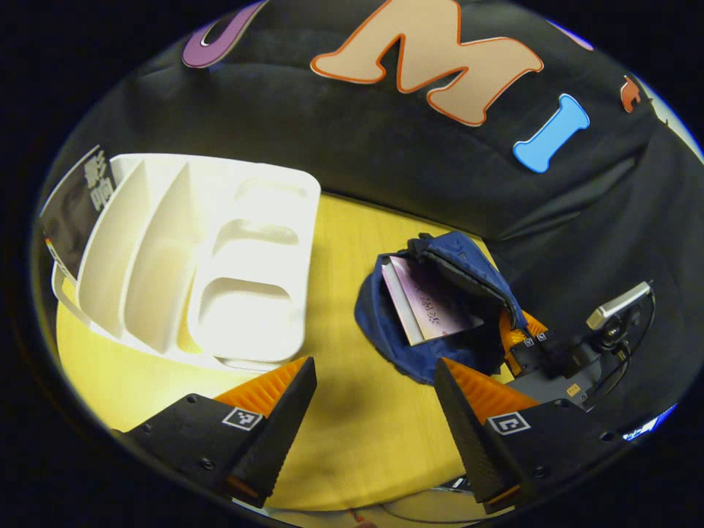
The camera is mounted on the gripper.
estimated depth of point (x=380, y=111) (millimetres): 331
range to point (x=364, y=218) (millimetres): 572
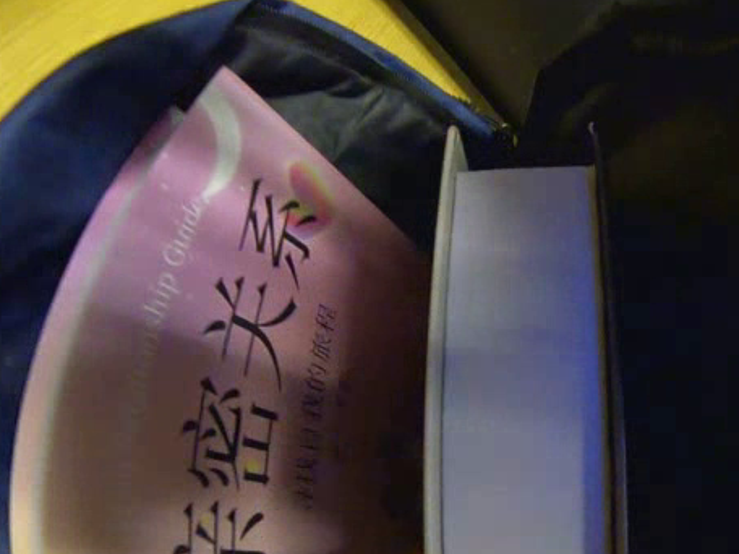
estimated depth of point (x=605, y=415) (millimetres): 82
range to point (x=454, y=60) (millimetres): 370
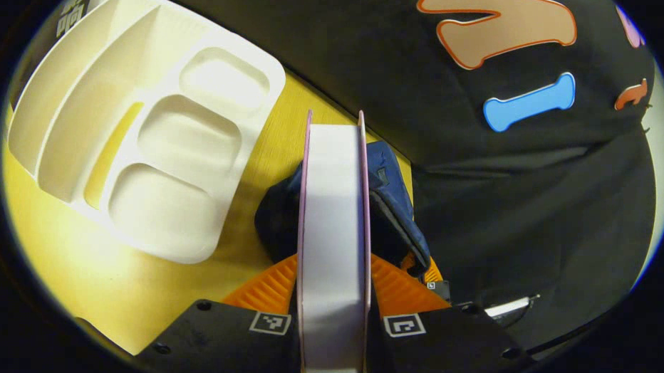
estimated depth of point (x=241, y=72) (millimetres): 197
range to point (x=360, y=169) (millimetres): 134
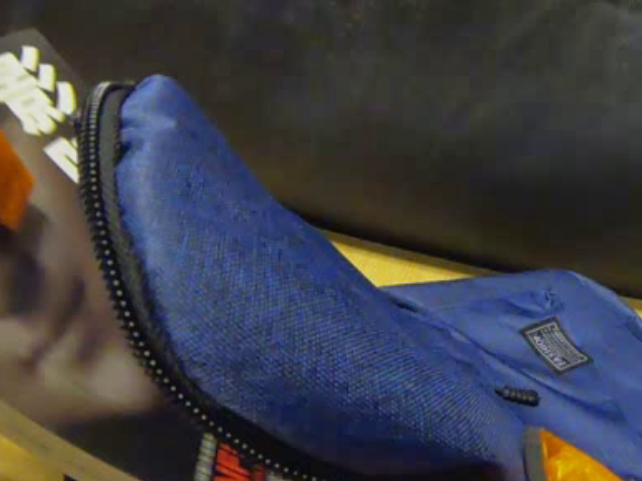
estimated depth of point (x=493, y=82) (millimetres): 435
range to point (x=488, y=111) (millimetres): 450
